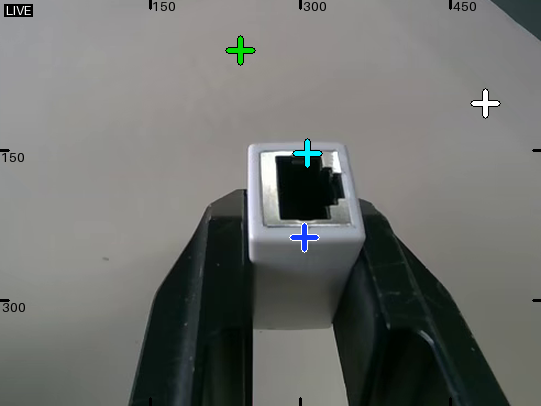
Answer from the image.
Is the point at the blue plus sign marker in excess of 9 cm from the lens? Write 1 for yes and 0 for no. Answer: 0
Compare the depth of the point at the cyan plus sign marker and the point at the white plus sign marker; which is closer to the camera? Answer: the point at the cyan plus sign marker
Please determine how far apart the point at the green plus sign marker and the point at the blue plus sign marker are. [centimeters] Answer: about 12.4 cm
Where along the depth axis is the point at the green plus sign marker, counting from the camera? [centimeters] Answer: about 17.1 cm
